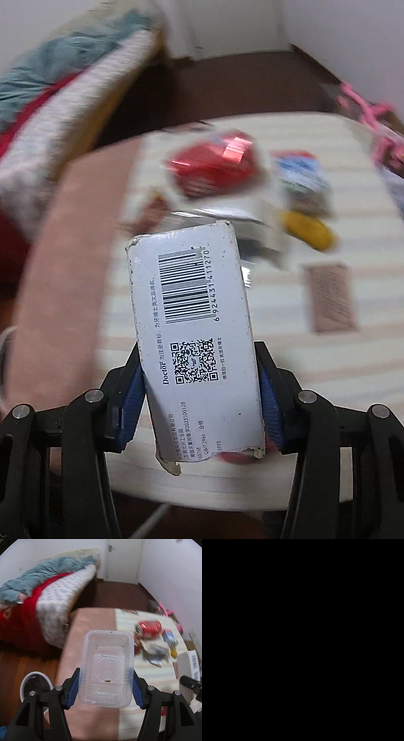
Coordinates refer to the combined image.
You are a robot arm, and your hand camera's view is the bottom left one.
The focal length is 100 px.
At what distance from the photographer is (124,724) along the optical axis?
0.572ft

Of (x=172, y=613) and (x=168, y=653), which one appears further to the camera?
(x=172, y=613)

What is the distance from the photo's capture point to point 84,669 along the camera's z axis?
0.111m

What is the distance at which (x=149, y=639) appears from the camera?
0.361 metres

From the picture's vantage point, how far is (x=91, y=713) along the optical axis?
7.83 inches

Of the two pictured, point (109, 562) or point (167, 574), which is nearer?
point (167, 574)

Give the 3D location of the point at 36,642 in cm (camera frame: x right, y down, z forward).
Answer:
(-48.4, 1.5, 59.6)

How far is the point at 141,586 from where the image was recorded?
1.908m

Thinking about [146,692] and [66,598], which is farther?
[66,598]

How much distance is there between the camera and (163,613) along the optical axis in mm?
959

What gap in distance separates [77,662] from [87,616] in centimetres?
24.2

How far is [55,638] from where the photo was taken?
1.855 ft

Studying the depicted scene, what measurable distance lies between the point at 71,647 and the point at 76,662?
6.7cm

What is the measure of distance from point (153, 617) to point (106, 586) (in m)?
1.741

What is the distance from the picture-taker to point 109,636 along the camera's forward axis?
4.91 inches

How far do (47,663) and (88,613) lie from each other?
60.5 cm

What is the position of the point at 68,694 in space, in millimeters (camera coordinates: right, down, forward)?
(-29, 46, 69)

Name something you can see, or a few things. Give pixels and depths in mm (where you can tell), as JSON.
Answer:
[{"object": "white bin", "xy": [25, 677], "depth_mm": 392}, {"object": "clear plastic tray", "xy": [106, 669]}]
